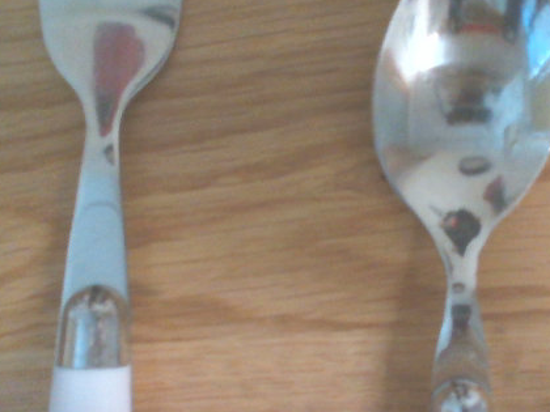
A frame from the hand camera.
Camera-to-surface at 499,394 range, in m? About 0.148 m
Report the depth value at the spoon seen at 469,88. [m] About 0.135 m
The surface at 409,330 is how far from the camera, in m? About 0.149 m
Where in the image do you see a white-handled fork, and how far from the camera (in m)? 92,259, 0.142 m
